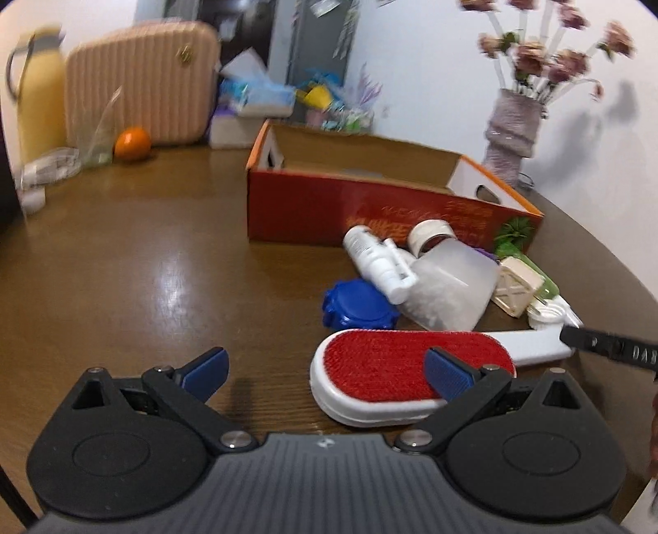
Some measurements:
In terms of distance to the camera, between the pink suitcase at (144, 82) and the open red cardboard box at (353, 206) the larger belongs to the pink suitcase.
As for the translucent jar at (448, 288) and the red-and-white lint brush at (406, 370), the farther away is the translucent jar.
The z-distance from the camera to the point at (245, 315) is 20.6 centimetres.
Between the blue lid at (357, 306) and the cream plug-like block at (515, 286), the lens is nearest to the blue lid.
